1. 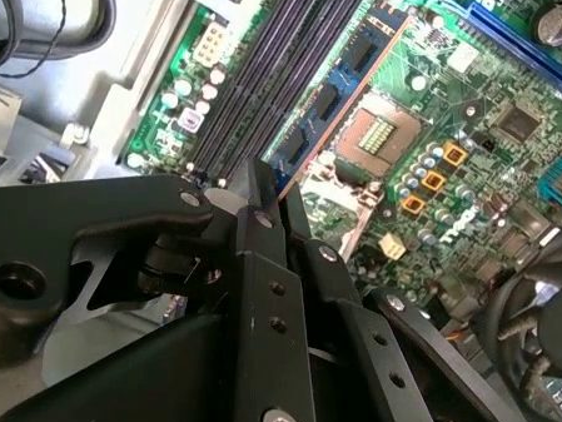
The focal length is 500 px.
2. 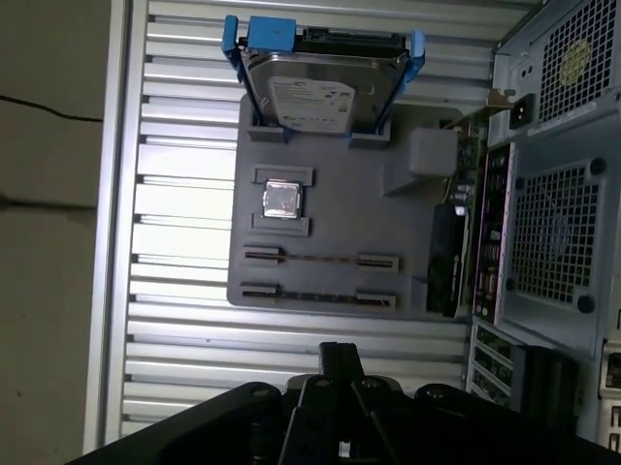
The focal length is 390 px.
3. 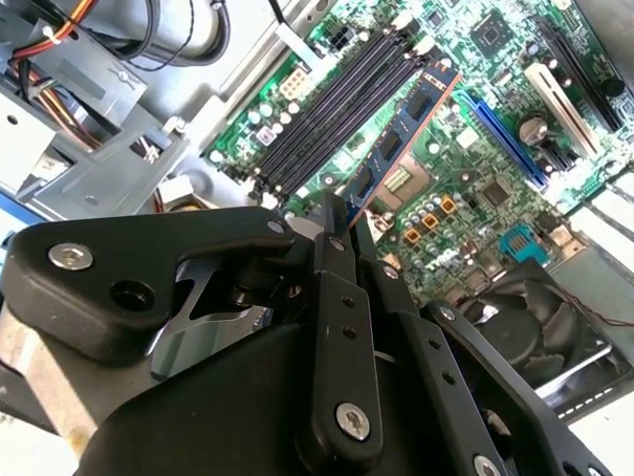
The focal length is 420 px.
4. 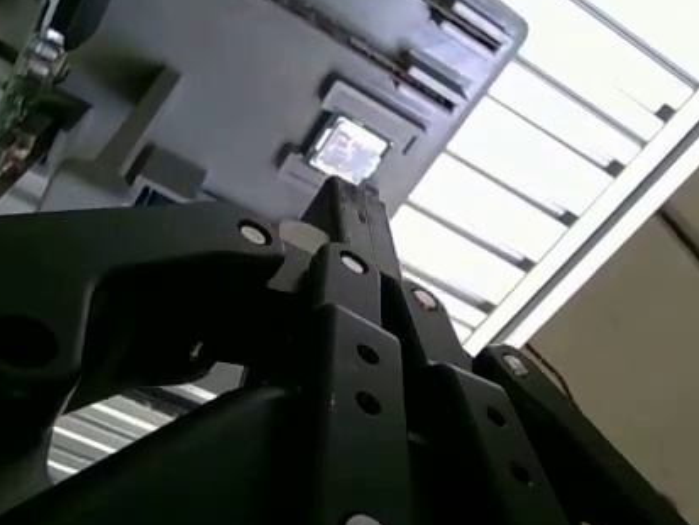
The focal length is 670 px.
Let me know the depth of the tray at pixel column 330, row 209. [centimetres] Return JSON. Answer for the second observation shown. {"value_cm": 36.9}
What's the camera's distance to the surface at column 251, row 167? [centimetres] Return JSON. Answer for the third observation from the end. {"value_cm": 36.2}
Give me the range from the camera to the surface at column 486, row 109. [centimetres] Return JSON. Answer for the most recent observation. {"value_cm": 36.7}
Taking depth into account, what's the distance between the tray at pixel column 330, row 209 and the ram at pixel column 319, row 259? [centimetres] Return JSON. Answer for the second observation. {"value_cm": 4.9}
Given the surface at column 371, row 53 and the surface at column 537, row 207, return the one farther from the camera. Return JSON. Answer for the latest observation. {"value": "surface at column 537, row 207"}
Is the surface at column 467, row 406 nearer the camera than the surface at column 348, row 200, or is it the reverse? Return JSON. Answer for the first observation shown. {"value": "surface at column 467, row 406"}
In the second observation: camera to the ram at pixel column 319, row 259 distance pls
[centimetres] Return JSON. {"value_cm": 36.8}
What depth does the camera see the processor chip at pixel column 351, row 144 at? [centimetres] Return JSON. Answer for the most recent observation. {"value_cm": 35.6}
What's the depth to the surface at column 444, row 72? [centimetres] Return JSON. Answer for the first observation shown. {"value_cm": 26.8}
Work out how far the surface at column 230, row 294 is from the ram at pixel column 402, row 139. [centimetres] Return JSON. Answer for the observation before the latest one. {"value_cm": 7.5}
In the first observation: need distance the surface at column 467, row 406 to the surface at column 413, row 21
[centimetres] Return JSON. {"value_cm": 20.7}
